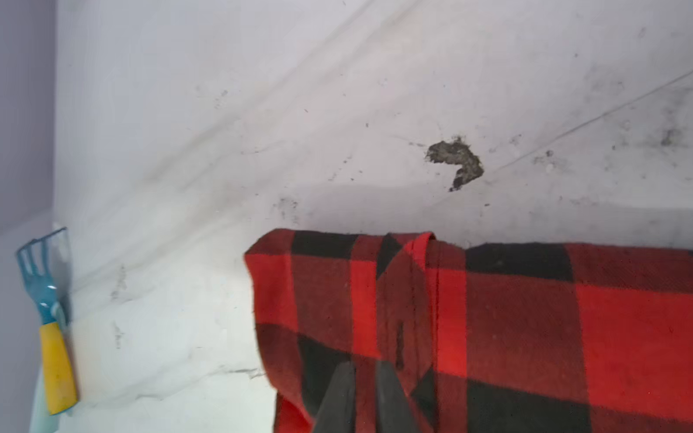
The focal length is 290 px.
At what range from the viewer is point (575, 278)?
0.354 ft

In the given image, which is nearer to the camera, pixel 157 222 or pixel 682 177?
pixel 682 177

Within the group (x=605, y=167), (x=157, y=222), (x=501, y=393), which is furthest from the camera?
(x=157, y=222)

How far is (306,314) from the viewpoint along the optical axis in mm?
159

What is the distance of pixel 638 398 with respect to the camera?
0.094 m

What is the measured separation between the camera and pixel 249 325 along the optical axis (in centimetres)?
24.2

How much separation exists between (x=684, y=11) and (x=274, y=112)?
0.226 m

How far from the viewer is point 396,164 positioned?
0.179 meters

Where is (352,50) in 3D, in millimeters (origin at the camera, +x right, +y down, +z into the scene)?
(5, -103, 192)

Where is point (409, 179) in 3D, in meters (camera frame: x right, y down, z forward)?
(0.038, -0.021, 0.176)

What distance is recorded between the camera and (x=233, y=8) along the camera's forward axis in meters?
0.244

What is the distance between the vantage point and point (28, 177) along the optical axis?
420mm

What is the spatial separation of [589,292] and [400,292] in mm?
71

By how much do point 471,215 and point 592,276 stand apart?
0.062 meters

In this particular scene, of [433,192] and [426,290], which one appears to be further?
[433,192]

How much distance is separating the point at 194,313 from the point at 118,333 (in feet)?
0.444

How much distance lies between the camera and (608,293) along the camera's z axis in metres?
0.102

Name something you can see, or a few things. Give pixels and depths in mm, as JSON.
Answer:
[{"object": "cloth", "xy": [583, 341], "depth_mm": 101}, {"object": "blue-and-yellow toy fork", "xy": [49, 318], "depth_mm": 387}]
